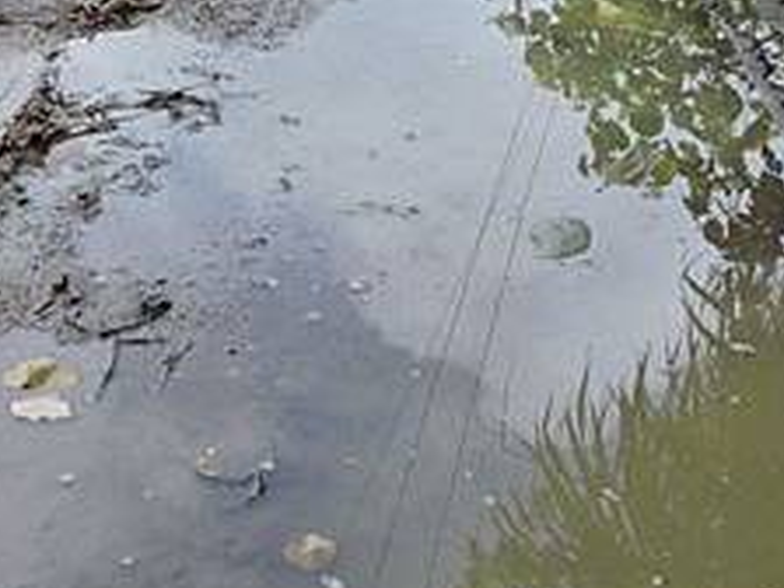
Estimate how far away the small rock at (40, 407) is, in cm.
315.8
